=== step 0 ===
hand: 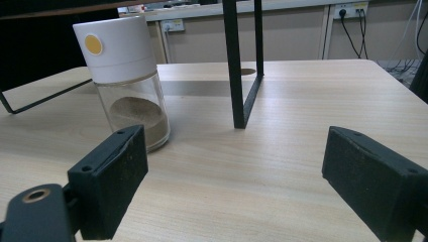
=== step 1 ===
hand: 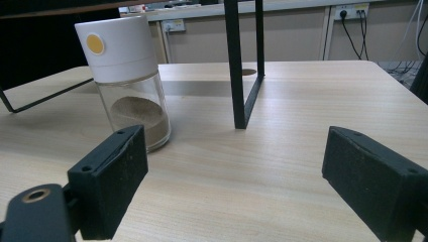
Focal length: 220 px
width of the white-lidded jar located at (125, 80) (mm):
69
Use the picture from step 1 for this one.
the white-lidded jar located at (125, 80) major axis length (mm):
153
